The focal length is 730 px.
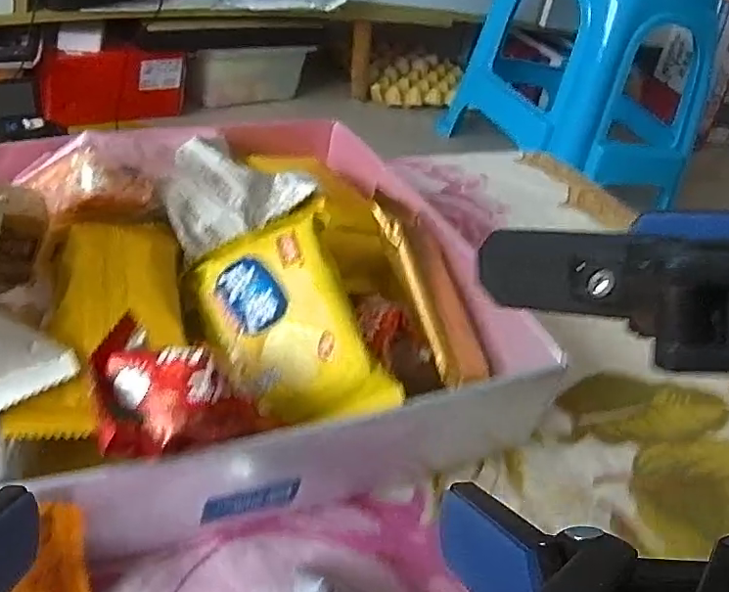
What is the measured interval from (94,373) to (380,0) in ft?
3.806

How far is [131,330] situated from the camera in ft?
0.681

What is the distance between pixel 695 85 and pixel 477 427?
3.716 ft

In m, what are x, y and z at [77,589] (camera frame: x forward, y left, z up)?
(0.188, 0.081, -0.086)

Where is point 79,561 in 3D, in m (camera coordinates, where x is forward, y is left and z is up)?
(0.183, 0.077, -0.074)

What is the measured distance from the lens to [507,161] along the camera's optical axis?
0.521 meters

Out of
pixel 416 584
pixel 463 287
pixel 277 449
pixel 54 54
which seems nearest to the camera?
pixel 277 449

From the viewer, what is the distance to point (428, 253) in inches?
12.16

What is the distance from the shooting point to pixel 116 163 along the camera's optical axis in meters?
0.264

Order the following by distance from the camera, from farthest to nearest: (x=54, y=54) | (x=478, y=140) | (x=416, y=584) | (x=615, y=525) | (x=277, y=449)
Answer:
(x=478, y=140) > (x=54, y=54) > (x=615, y=525) > (x=416, y=584) > (x=277, y=449)

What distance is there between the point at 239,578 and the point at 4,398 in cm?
9.2

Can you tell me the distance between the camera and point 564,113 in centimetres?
110.7

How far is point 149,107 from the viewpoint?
44.03 inches

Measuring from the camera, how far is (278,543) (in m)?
0.227

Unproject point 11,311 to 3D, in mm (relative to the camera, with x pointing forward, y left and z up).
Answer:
(217, 113, -5)

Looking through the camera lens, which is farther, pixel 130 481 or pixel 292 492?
pixel 292 492

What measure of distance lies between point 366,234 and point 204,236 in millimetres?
67

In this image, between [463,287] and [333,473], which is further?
[463,287]

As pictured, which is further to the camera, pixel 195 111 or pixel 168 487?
pixel 195 111

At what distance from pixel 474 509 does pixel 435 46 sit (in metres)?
1.507

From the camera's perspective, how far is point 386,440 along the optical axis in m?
0.232

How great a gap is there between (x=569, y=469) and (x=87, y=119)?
99.0cm

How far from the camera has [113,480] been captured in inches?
7.05
